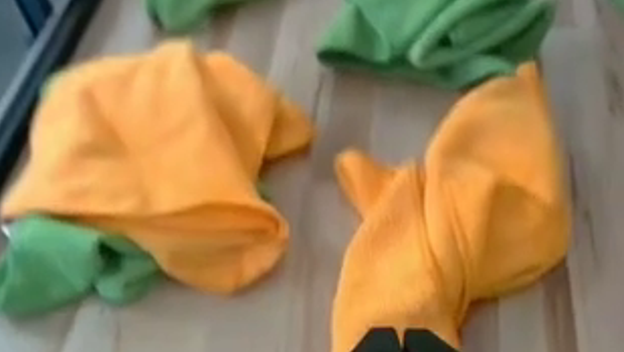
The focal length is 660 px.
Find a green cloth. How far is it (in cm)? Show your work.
Pixel: (437, 29)
Edges: (344, 5), (539, 42)
Apparent size = √((539 − 344)² + (42 − 5)²) = 198 px
Actual size ≈ 15.8 cm
Distance = focal length × actual size ÷ apparent size = 660 × 15.8 ÷ 198 = 52.7 cm
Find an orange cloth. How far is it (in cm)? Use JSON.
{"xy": [164, 124], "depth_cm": 45.2}
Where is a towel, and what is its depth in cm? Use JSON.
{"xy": [459, 239], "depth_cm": 38.0}
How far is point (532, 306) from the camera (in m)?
0.395
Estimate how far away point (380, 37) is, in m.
0.513
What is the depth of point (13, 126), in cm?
51.8
